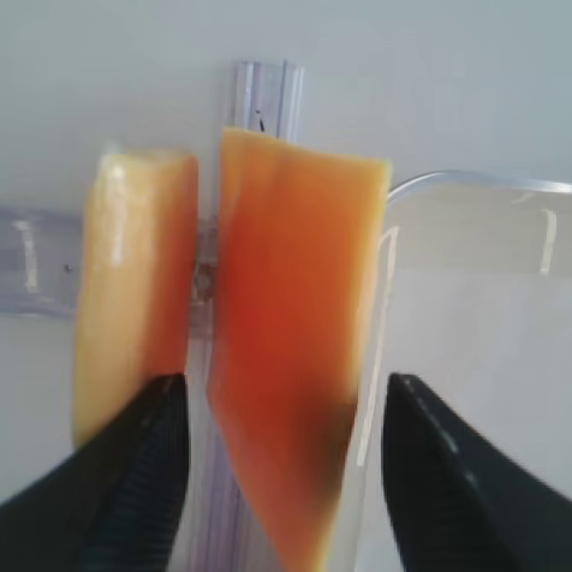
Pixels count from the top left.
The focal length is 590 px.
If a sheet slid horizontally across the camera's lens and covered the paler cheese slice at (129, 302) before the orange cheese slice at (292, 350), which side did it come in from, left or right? Left.
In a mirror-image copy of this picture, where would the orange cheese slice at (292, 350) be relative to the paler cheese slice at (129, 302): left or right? Left.
